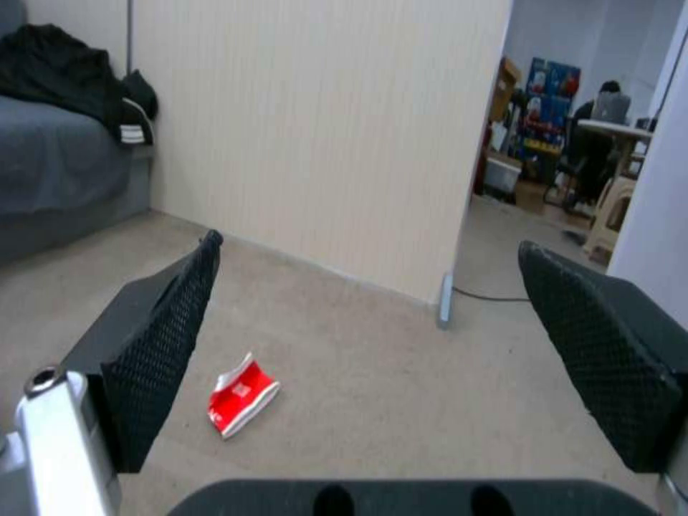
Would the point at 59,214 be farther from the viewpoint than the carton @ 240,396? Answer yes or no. Yes.
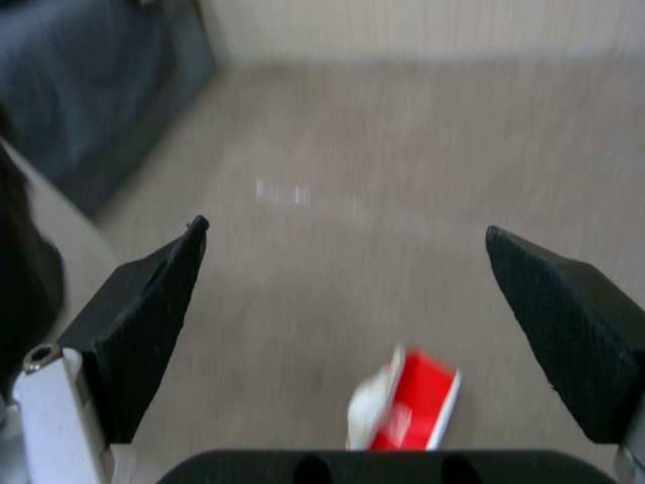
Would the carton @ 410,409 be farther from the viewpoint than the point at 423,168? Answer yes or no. No.
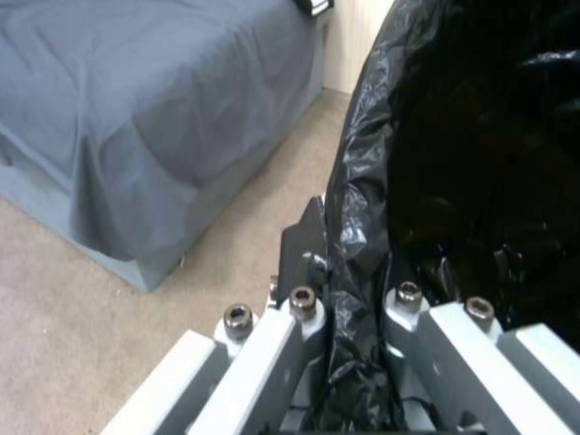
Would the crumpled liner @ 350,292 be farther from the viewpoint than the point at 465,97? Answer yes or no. No.
